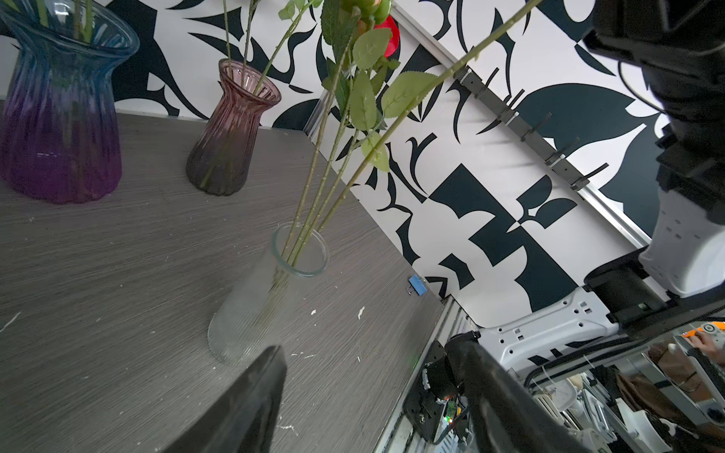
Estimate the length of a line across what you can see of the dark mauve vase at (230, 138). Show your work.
True size ~ 22.7 cm
Opposite edges: (212, 194), (253, 69)
Size in the image = sqrt((253 - 212)**2 + (194 - 69)**2) = 132 px
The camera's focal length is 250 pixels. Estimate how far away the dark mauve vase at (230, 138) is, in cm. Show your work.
Depth = focal length * true size / size in the image = 250 * 22.7 / 132 = 43.0 cm
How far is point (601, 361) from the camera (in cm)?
61.2
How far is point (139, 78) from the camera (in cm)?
49.3
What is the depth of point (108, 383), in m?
0.264
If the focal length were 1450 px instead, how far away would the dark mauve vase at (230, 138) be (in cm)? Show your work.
Depth = focal length * true size / size in the image = 1450 * 22.7 / 132 = 249.4 cm
